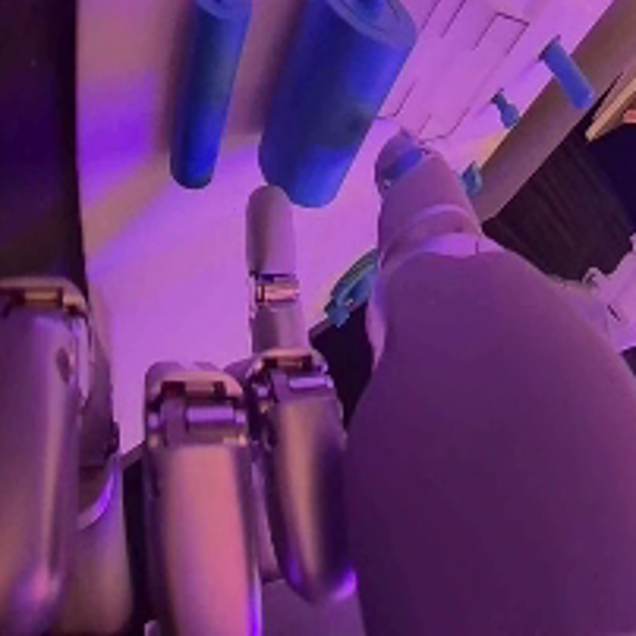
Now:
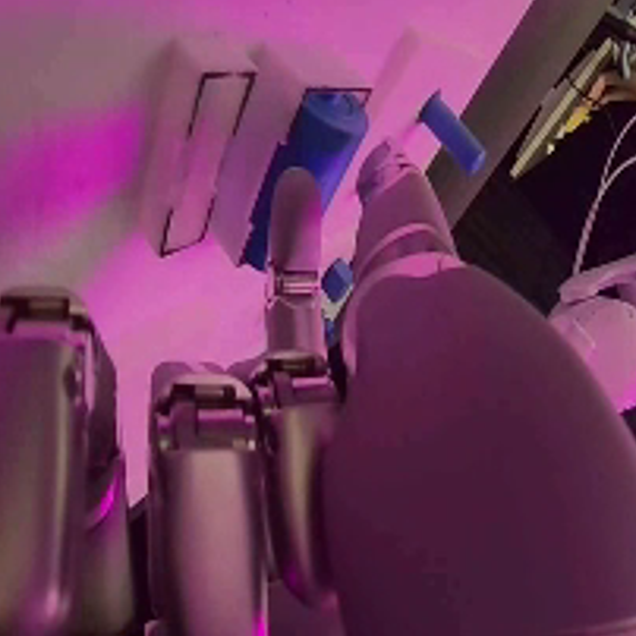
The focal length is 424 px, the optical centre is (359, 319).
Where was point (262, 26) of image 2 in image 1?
out of view
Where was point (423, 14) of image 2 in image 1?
out of view
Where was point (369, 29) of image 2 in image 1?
out of view
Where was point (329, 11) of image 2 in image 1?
out of view
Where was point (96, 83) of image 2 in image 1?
out of view
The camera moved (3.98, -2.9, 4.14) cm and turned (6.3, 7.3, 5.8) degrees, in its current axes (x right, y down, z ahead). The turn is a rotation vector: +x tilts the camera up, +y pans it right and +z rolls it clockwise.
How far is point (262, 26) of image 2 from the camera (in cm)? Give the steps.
Match in image 1: out of view, so can't triangulate
Estimated depth ≈ 11.3 cm
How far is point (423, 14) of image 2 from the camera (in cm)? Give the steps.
Match in image 1: out of view, so can't triangulate
Estimated depth ≈ 17.4 cm
